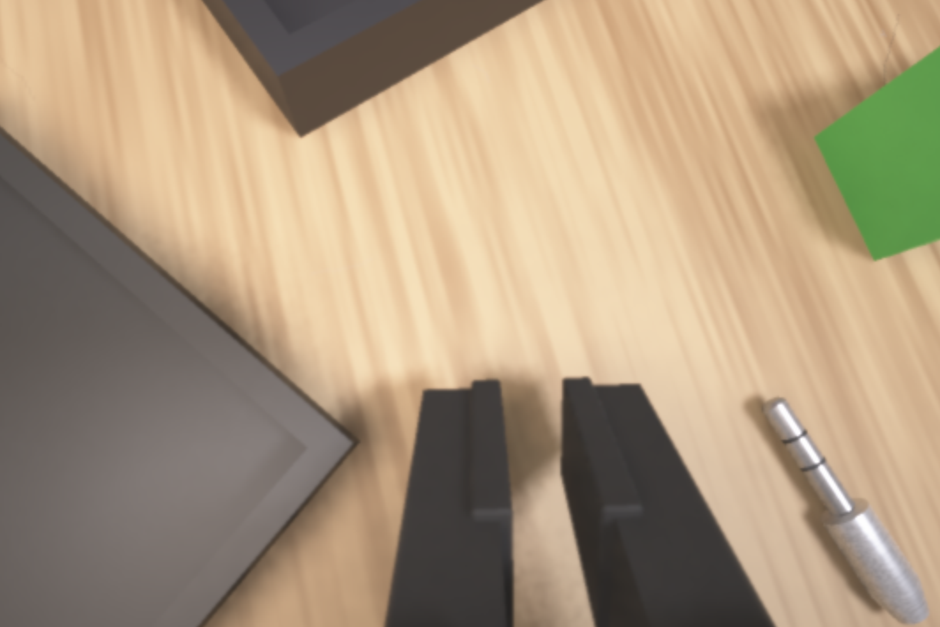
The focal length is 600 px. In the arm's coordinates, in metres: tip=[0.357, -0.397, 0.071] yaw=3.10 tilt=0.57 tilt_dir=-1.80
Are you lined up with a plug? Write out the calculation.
Plug: at (852, 523)
Where the gripper would land: (511, 428)
Error right in the picture ≈ 0.078 m
Error up in the picture ≈ -0.024 m
Picture right, in the arm's axes = (cos(yaw), sin(yaw)) = (cos(3.10), sin(3.10)) = (-0.999, 0.042)
Picture up, in the arm's axes = (-sin(yaw), cos(yaw)) = (-0.042, -0.999)
Move = error right · picture right + error up · picture up = 0.078 · (-0.999, 0.042) + (-0.024) · (-0.042, -0.999) = (-0.077, 0.027) m
New position = tip + move = (0.357, -0.397) + (-0.077, 0.027) = (0.280, -0.370) m
Length of the move = √((-0.077)² + 0.027²) = 0.082 m
Lined up (within 0.02 m)? 0.082 ≥ 0.02, so no
